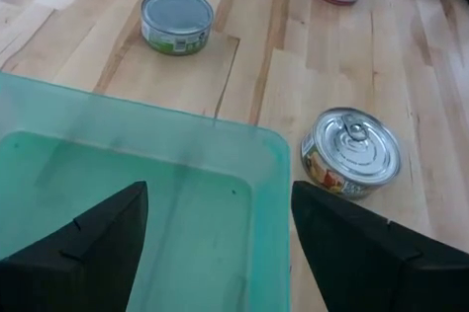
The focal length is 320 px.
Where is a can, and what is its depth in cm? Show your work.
Location: (176, 10)
Edge pixels: (141, 22), (212, 22)
Apparent size = 212 - 141 = 71 px
Real size ≈ 8.1 cm
Distance from the camera = focal length · real size / apparent size = 320 · 8.1 / 71 = 36.5 cm
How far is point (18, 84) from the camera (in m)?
0.25
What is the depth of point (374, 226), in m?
0.07
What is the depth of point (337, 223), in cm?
7.9
